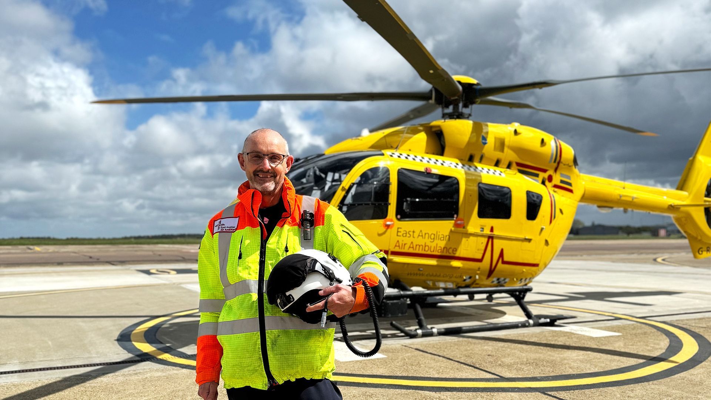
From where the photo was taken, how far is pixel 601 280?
1689 centimetres

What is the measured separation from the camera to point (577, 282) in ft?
53.8

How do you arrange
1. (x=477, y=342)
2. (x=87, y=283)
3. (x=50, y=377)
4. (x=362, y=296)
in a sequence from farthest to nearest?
(x=87, y=283) > (x=477, y=342) > (x=50, y=377) > (x=362, y=296)

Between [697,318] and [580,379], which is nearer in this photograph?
[580,379]

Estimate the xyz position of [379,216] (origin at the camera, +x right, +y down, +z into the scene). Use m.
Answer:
(0.36, 0.25, 7.61)

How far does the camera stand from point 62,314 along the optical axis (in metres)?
9.17

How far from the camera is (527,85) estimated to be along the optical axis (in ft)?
28.7

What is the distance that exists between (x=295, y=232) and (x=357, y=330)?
5777mm

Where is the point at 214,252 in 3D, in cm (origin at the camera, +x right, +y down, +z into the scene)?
(-73, 27, 260)

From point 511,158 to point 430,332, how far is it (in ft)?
12.0

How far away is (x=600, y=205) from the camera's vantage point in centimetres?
1080

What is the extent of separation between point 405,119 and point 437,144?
188cm

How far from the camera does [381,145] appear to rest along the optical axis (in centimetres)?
884

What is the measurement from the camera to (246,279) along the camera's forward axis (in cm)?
239

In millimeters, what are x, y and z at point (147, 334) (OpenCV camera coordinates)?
(-3140, 2033, 7625)

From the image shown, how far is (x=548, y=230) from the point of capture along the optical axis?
9289 millimetres

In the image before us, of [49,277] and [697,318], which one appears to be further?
[49,277]

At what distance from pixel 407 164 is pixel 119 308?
643 centimetres

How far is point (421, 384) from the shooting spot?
516 centimetres

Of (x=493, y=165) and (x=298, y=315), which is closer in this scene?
(x=298, y=315)

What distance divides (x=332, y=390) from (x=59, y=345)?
5.90 metres

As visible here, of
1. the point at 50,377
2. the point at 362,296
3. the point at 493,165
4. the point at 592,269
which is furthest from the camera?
the point at 592,269

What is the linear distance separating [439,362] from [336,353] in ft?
4.27
